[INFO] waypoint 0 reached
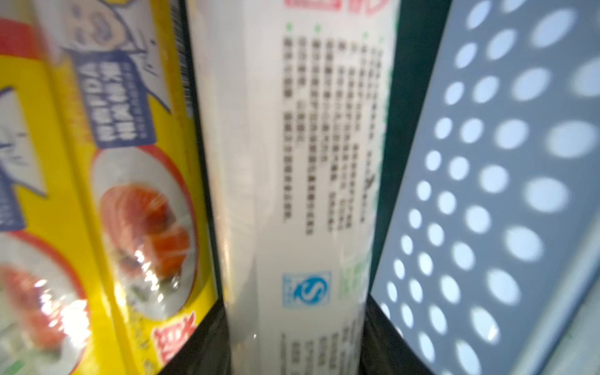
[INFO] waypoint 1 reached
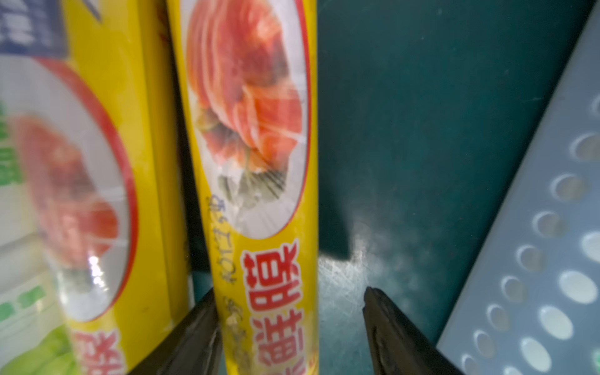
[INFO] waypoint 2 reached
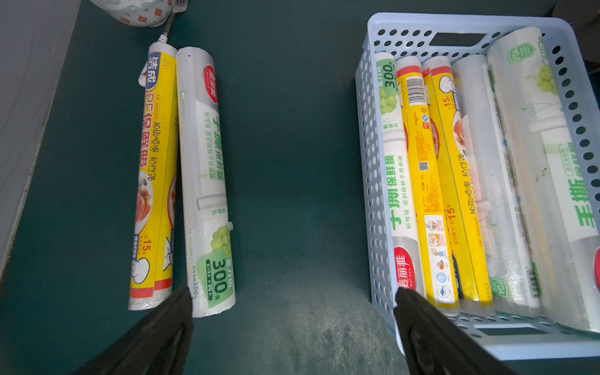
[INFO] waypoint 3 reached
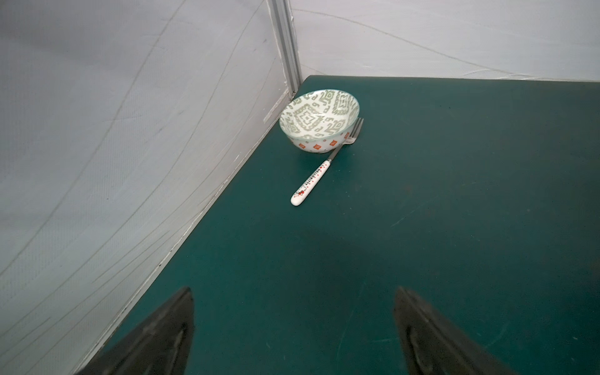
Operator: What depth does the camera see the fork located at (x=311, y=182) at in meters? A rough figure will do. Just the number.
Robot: 0.29
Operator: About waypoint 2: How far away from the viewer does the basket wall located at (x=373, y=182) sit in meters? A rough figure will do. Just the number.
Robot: 0.24
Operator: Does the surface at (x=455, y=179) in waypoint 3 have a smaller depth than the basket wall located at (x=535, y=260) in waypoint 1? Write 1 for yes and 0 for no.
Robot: 0
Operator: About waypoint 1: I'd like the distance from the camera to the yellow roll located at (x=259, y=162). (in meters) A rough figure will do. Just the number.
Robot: 0.06
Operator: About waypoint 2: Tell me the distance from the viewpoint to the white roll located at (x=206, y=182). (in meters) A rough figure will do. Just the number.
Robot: 0.24
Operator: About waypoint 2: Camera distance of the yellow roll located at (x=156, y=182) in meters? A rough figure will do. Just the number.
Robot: 0.24
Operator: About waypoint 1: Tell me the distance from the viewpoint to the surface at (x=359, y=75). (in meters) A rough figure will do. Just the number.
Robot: 0.08
